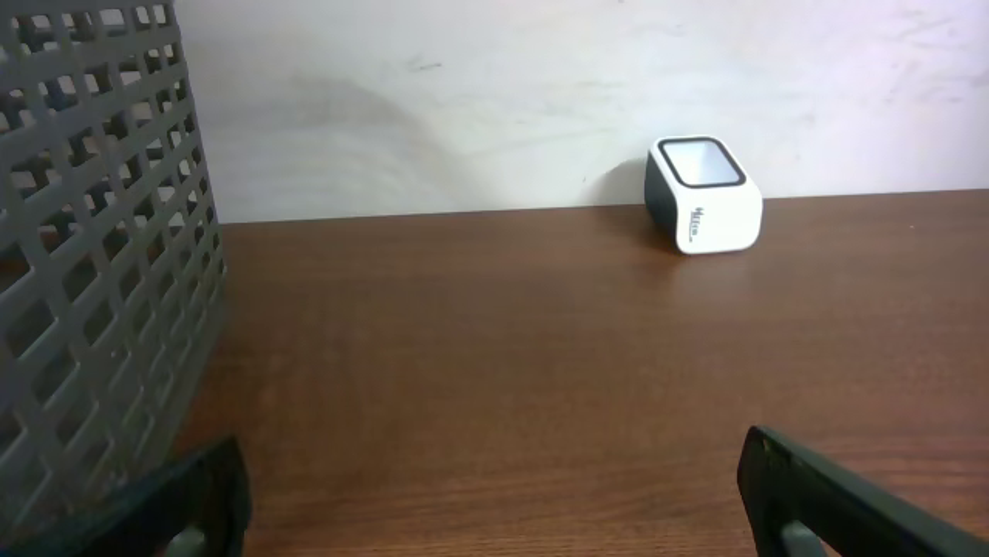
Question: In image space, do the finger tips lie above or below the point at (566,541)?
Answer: Above

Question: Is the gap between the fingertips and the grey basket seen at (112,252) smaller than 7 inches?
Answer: No

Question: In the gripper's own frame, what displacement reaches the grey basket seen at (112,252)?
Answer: Left by 7.3 inches, down by 0.9 inches, forward by 5.9 inches

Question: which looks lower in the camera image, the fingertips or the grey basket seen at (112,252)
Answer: The fingertips

